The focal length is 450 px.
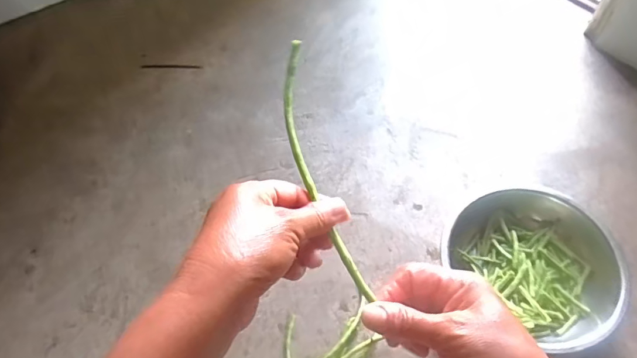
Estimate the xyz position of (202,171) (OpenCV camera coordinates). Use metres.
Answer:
(-0.232, -0.015, 0.903)

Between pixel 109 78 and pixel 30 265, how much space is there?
0.47 m

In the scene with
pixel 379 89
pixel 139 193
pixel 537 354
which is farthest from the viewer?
pixel 379 89

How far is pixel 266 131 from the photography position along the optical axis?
0.94 metres

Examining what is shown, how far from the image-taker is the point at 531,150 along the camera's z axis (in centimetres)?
87.1

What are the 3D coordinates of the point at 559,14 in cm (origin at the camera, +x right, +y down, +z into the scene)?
(58.0, -39.7, 108.4)

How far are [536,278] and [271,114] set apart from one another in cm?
59.2

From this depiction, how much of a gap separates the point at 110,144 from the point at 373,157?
0.54 metres

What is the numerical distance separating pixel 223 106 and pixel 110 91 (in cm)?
26.6

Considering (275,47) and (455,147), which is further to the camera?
(275,47)

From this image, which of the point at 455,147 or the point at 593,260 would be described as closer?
the point at 593,260

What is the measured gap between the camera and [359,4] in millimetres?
1160

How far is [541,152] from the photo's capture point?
865mm

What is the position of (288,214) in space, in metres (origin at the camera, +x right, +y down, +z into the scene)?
(-0.018, 0.022, 0.276)

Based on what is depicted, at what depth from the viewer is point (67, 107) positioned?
0.98 m

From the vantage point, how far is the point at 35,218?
84.6 centimetres

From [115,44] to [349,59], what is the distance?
1.964 ft

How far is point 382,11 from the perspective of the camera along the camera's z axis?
1152 millimetres

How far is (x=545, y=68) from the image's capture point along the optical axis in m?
1.02

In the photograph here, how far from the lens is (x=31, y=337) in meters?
0.73

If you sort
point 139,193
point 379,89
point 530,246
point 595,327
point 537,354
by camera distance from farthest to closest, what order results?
point 379,89, point 139,193, point 530,246, point 595,327, point 537,354

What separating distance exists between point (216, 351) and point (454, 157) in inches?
28.52

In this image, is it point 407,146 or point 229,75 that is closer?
point 407,146
